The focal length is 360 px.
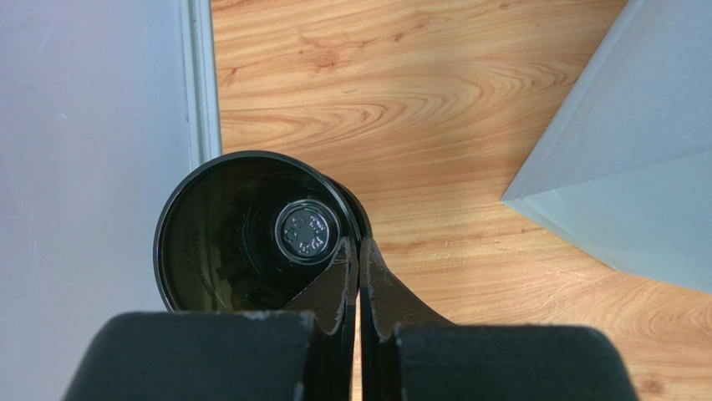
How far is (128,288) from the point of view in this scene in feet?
0.956

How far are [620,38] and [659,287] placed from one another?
0.657 ft

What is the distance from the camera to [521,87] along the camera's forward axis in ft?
1.027

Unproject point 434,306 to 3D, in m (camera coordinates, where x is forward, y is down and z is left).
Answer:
(0.312, 0.089, -0.063)

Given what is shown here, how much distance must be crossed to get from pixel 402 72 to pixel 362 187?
111mm

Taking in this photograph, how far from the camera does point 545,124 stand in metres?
0.309

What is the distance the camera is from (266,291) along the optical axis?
0.613 feet

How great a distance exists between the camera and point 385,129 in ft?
1.068

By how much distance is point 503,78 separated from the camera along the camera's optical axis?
31.5cm

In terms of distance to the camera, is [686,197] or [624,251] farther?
[624,251]

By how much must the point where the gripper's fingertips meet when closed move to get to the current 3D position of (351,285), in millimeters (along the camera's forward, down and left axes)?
(-53, 3, 2)

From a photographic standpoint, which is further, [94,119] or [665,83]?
[94,119]

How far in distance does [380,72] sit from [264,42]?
117mm

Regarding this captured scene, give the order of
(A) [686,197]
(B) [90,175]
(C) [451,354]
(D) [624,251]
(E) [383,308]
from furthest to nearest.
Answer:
(B) [90,175] → (D) [624,251] → (A) [686,197] → (E) [383,308] → (C) [451,354]

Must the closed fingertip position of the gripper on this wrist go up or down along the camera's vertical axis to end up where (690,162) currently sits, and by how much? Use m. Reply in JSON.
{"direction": "up", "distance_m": 0.030}

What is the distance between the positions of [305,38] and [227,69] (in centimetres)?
8.1

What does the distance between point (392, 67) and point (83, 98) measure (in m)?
0.248

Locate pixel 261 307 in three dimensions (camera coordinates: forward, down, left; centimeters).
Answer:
(18.0, 5.2, 5.0)

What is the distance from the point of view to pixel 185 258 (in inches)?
6.11

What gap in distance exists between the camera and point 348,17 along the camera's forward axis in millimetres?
336

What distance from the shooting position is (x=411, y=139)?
1.058 feet

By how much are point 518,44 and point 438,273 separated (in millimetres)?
213

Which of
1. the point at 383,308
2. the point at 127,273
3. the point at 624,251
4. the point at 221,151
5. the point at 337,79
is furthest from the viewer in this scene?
the point at 221,151

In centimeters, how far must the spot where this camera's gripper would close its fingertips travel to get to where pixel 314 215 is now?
5.8

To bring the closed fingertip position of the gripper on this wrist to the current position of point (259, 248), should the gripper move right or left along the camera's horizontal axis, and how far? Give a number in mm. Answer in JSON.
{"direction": "left", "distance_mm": 54}

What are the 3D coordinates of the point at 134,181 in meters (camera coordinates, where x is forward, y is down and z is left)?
(0.312, -0.019, 0.198)

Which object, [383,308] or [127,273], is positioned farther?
[127,273]
